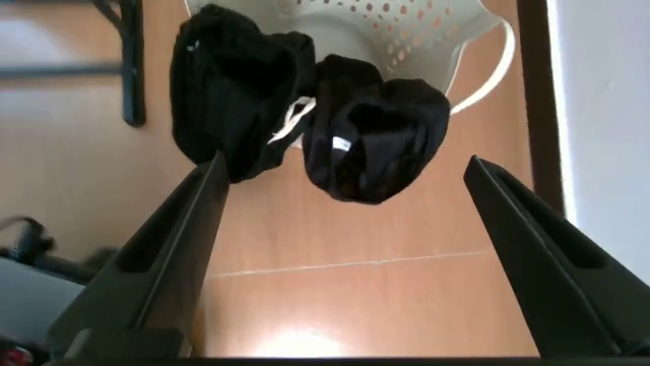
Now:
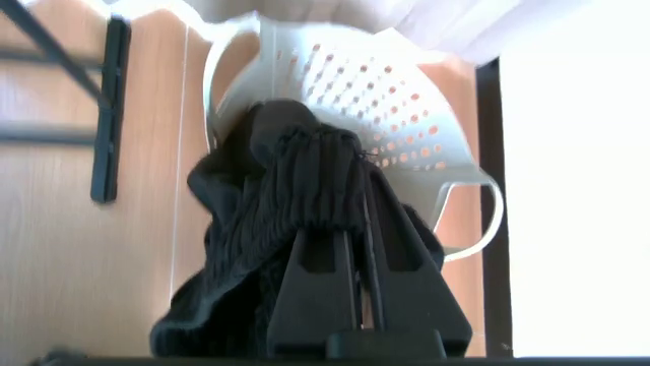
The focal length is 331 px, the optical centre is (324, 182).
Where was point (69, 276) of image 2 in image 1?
[115, 191]
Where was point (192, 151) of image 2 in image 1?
hidden
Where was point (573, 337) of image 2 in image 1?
out of view
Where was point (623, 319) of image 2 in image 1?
out of view
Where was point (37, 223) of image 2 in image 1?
[83, 146]
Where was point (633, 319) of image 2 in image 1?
out of view
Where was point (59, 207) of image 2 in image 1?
[99, 131]
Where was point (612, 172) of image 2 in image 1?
out of view
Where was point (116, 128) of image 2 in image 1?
[137, 54]
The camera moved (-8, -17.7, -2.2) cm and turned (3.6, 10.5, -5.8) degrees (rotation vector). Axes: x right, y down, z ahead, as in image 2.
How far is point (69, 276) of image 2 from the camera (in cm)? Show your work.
Match in image 1: (115, 191)
Lens distortion: small
With the camera's turn undone = (115, 191) rotated by (-3.6, -10.5, 5.8) degrees = (16, 187)
Shift in y = 187 − 276 = -89 px
Pixels from centre = 187 − 182 = 5 px
Depth = (focal length × move down − pixels from centre × move ahead) / shift = (331 × (-17.7) − 5 × (-2.2)) / (-89) = (-5858.7 − (-11)) / (-89) = -5847.7 / (-89) = 65.7 cm
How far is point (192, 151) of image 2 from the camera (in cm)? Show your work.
Match in image 1: hidden, so can't triangulate
Depth ≈ 74.3 cm
